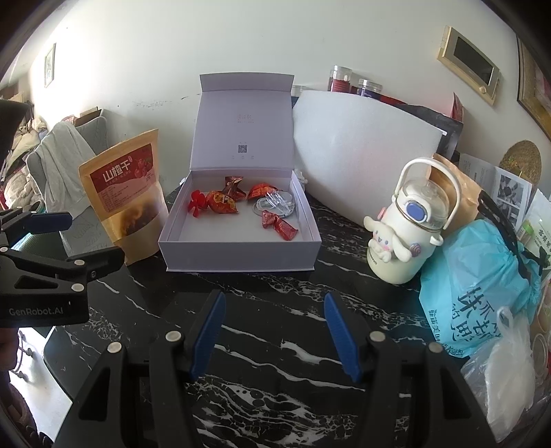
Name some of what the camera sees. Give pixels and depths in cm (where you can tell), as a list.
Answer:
- white cartoon bottle (406,234): 23.7 cm
- white plastic bag (506,372)
- blue bag (482,286)
- white foam board (362,148): 34.2 cm

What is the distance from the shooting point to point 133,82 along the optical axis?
1.846 feet

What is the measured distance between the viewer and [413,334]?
23.7 centimetres

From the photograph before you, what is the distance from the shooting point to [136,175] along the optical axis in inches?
9.51

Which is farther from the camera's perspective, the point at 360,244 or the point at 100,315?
the point at 360,244

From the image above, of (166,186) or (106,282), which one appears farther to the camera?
(166,186)

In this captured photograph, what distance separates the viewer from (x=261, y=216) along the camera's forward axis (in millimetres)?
394

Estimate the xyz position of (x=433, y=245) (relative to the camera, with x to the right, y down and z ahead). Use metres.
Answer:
(0.219, 0.009, 0.230)

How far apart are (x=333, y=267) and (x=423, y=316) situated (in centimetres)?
17.5

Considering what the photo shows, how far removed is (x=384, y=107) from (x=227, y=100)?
0.350m

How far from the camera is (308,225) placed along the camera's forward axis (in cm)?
33.7

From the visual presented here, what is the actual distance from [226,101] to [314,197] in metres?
0.312

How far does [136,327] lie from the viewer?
214mm

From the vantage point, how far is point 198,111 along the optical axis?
0.411 m

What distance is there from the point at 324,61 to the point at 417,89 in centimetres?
28.0

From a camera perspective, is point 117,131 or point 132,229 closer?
point 132,229

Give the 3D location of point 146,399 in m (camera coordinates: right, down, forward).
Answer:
(-0.142, 0.178, 0.151)

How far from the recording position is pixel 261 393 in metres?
0.182
